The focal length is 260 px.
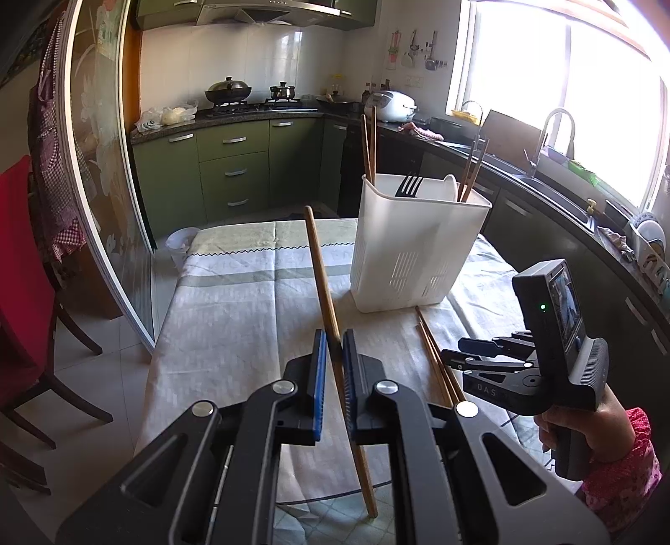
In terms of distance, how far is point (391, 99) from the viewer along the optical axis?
1.26 metres

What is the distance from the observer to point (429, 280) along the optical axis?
0.989 ft

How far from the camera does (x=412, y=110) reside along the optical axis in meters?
1.36

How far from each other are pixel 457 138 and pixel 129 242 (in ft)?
6.07

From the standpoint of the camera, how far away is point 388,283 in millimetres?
290

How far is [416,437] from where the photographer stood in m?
0.05

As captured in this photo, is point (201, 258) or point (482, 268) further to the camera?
point (482, 268)

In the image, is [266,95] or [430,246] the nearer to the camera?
[430,246]

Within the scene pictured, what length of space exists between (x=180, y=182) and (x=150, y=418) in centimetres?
154.7

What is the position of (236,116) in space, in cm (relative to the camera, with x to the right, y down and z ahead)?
(-58.7, -96.4, 127.8)

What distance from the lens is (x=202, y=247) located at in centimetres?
39.2

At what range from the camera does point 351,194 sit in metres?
1.60

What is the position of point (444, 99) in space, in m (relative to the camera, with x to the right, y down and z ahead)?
(0.739, -1.158, 1.300)

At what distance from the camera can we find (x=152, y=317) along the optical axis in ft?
3.33

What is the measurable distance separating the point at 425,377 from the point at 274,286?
0.22 metres

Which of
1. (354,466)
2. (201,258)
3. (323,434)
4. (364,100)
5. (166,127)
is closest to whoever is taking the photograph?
(354,466)

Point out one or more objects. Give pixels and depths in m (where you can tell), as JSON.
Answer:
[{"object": "fork", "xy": [410, 185], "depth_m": 0.272}, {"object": "pale checked tablecloth", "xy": [234, 319], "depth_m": 0.292}, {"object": "white utensil holder", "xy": [415, 247], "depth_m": 0.258}, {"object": "red chair", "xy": [20, 268]}, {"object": "wooden chopstick", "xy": [320, 268]}, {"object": "sink", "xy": [553, 196]}]

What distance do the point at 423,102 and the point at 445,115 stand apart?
203 mm
